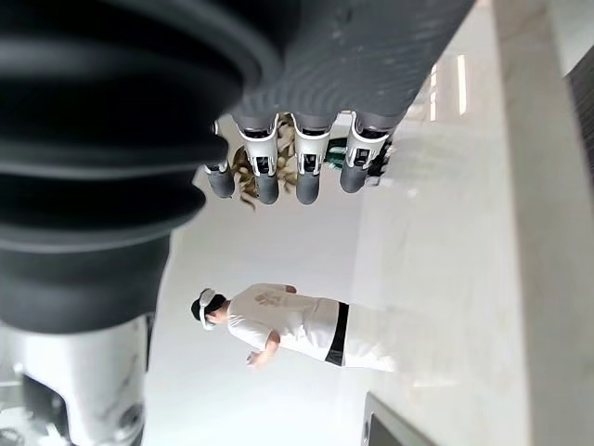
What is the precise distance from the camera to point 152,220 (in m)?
0.06

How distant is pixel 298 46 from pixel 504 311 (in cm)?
21.3

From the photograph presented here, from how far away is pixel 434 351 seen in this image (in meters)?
0.27

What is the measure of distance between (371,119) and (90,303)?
122 mm

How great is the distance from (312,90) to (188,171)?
2.02 inches

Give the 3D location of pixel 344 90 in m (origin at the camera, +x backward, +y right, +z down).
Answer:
(-0.093, 0.019, -0.047)

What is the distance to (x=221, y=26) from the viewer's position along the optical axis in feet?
0.20

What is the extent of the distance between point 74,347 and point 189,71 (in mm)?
61

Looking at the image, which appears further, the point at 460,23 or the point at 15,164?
the point at 460,23

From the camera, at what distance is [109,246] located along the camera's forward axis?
0.06m

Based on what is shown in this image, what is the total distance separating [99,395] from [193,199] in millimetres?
51

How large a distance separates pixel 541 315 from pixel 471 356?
0.06m

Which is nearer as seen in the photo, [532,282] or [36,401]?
[36,401]

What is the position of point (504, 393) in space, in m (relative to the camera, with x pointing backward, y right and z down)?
(-0.190, 0.143, 0.100)

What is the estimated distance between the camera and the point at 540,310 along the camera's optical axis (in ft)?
0.60

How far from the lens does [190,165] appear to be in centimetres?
6.6

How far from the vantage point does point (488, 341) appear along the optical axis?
8.26 inches

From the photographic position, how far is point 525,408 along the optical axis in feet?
0.57

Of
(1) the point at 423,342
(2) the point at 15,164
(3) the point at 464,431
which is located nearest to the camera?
(2) the point at 15,164

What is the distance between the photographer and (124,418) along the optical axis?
0.253ft

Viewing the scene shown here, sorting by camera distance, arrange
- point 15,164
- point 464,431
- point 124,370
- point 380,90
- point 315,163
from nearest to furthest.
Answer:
point 15,164
point 124,370
point 380,90
point 315,163
point 464,431

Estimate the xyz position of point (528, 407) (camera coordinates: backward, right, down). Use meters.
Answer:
(-0.172, 0.144, 0.099)

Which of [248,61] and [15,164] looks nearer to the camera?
[15,164]
